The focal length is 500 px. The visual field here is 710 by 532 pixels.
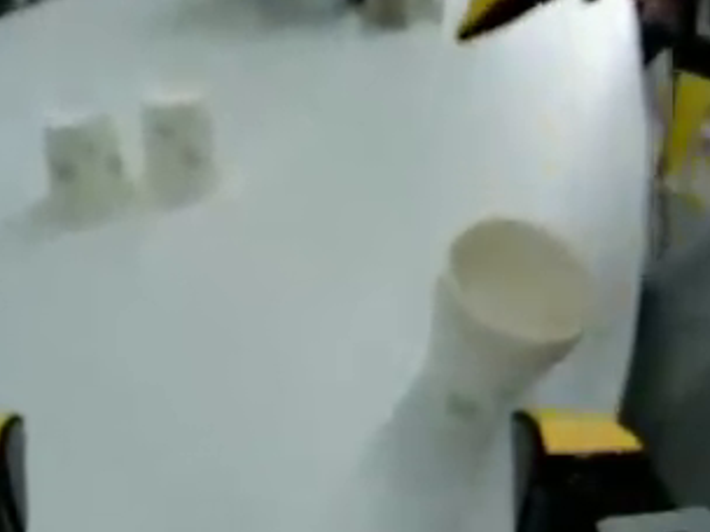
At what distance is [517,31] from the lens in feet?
2.727

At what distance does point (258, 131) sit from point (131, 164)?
131mm

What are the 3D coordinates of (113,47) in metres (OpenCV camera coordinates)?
(-0.361, -0.332, 0.638)

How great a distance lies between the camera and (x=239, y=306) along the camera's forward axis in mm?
317

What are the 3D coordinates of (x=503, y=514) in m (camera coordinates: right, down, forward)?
(0.084, 0.133, 0.235)

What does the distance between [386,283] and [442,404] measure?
0.106 m

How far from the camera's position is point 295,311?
12.61 inches

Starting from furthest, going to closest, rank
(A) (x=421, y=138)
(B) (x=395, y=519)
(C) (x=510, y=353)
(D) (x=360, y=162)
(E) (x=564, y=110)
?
(E) (x=564, y=110), (A) (x=421, y=138), (D) (x=360, y=162), (B) (x=395, y=519), (C) (x=510, y=353)

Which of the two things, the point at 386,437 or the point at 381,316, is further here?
the point at 381,316

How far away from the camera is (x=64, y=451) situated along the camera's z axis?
22.5cm

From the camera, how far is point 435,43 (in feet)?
2.374

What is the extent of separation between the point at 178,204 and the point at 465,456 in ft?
0.947

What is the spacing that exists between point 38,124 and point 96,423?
392 millimetres

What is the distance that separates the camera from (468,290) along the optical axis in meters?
0.231

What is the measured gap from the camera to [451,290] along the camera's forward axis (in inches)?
8.17

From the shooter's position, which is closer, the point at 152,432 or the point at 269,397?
the point at 152,432

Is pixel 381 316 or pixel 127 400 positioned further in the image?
pixel 381 316

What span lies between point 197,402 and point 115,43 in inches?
25.14

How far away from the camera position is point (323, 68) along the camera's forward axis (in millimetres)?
608

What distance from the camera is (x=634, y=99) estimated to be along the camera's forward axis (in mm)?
664

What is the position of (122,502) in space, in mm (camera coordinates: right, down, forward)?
(-111, 126, 213)

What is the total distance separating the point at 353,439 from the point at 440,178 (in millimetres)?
264

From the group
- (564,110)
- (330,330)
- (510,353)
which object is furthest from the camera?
(564,110)
